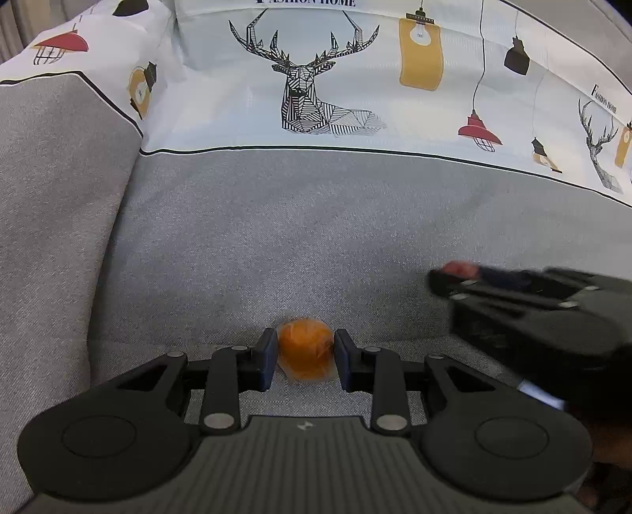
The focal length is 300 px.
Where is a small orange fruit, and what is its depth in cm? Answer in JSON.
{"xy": [304, 350], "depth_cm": 15.0}
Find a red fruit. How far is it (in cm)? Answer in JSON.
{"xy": [458, 269], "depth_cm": 19.6}
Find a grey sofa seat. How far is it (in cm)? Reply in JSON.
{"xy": [316, 245], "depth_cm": 23.7}
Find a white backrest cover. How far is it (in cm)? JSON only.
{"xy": [324, 79], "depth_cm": 31.8}
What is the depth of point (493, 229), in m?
0.26
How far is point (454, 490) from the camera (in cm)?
3.8
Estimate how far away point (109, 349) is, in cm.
18.0
